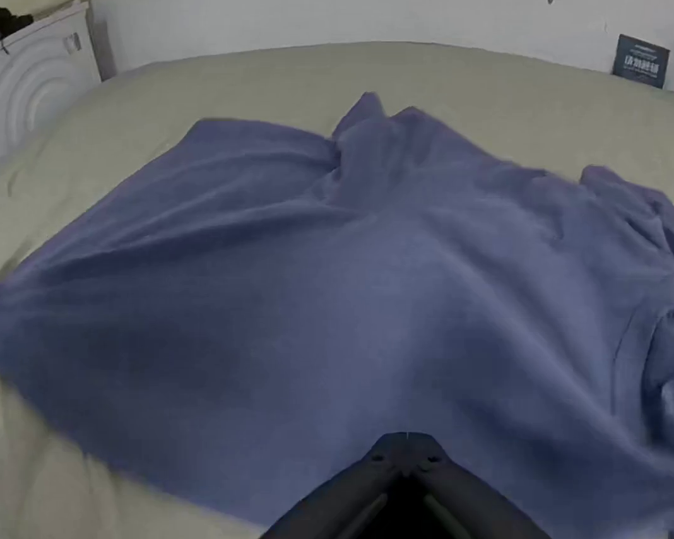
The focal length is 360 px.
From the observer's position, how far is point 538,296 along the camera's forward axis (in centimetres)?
18.5

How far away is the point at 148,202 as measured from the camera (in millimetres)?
318

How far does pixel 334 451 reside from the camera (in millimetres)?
158

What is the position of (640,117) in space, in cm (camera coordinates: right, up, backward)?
(48.8, 26.6, -41.0)

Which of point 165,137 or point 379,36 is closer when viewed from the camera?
point 165,137

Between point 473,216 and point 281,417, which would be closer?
point 281,417

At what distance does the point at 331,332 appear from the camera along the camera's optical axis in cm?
19.8

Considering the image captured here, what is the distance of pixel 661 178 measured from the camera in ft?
0.917

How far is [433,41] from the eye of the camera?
0.866 metres

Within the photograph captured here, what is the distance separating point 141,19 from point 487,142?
1426 mm

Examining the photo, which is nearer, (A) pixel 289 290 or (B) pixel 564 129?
(A) pixel 289 290

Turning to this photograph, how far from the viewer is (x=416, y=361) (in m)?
0.180

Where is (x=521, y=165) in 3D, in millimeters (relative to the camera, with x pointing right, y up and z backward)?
(179, 107, -313)

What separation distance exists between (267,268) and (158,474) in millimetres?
143

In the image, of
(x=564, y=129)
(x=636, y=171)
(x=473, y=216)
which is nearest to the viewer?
(x=473, y=216)

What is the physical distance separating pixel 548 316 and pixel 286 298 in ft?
0.510

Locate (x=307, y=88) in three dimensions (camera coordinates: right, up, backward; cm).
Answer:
(-5.7, 29.0, -53.6)

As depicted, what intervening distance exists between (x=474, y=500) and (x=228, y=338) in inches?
6.72

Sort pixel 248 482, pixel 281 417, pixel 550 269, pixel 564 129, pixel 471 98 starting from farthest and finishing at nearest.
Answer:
pixel 471 98, pixel 564 129, pixel 550 269, pixel 281 417, pixel 248 482

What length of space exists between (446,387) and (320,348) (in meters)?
0.070

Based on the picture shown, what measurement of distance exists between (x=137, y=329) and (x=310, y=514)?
0.654 ft

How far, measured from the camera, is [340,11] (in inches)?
34.72

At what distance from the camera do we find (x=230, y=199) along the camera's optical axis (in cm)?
29.9
